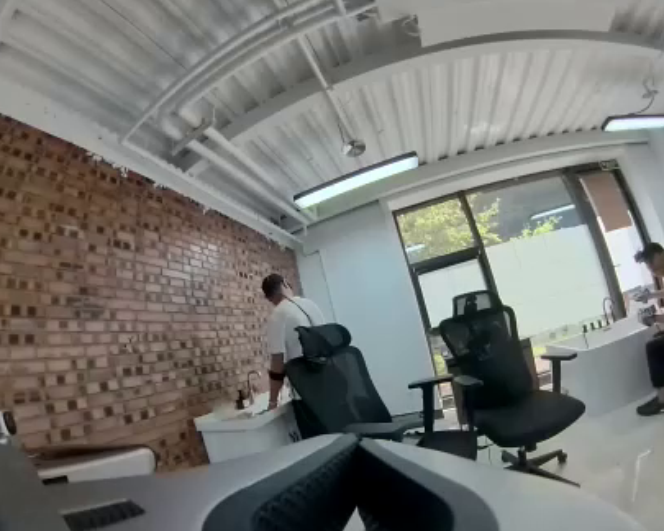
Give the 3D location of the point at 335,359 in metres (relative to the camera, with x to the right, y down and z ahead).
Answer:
(0.011, 0.483, 1.211)

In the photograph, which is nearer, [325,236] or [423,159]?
[423,159]

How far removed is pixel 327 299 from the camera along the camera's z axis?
3.13 metres

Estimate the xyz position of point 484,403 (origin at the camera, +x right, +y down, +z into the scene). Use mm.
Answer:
(852, 752, 1081)

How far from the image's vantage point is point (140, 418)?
994 mm

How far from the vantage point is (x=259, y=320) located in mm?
2294

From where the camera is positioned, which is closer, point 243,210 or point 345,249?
point 243,210

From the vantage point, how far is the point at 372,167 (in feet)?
7.07

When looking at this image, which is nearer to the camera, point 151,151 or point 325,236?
point 151,151

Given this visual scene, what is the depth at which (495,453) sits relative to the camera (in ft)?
4.03

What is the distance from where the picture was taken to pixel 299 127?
2115 millimetres

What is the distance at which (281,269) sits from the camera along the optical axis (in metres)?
2.99

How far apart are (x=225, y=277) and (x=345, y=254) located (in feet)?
5.11

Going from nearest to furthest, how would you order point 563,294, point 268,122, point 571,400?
1. point 571,400
2. point 268,122
3. point 563,294

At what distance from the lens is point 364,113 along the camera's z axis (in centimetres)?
209.0

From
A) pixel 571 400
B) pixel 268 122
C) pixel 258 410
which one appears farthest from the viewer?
pixel 268 122

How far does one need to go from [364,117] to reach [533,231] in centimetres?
246.1

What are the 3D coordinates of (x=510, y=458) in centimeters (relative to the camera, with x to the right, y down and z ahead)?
(112.4, 117.8, 101.7)

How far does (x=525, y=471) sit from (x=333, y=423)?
1120 mm

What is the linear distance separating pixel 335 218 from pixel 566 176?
3.29 metres

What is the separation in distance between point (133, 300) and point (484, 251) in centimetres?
344.0

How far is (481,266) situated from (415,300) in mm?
979

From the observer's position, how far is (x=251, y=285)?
7.759 feet
